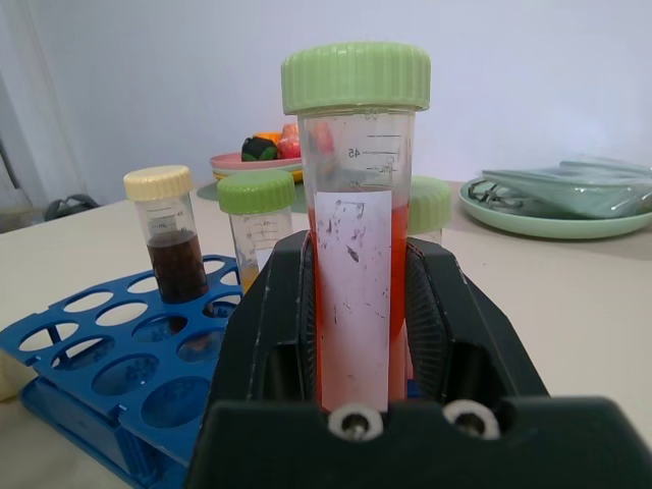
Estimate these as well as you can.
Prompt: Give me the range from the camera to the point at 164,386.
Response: 16.0 cm

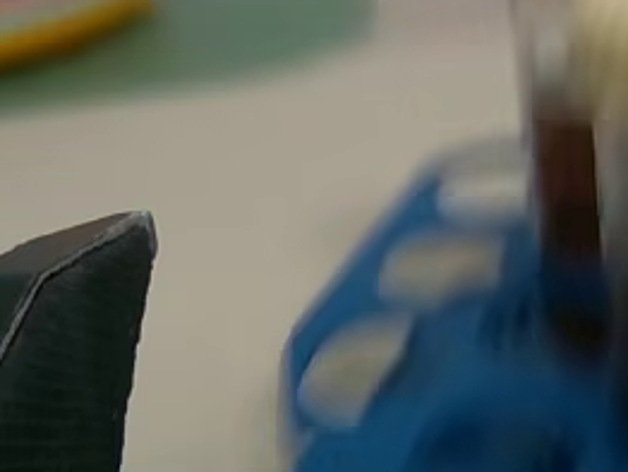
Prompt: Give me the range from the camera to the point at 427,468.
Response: 15.6 cm

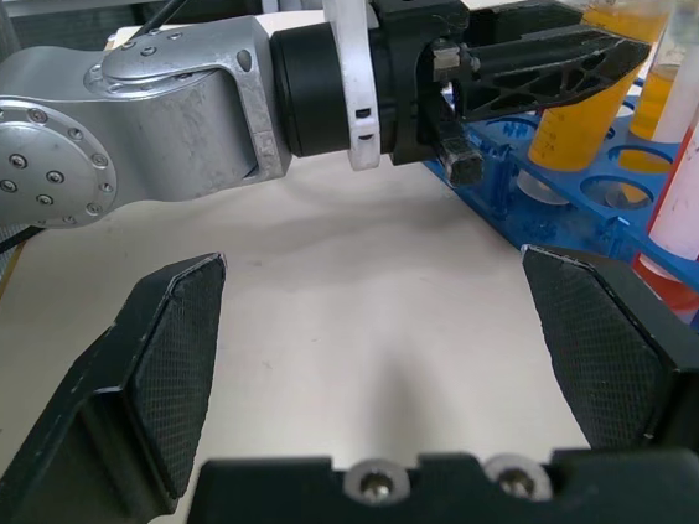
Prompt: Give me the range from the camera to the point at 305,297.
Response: 21.4 cm

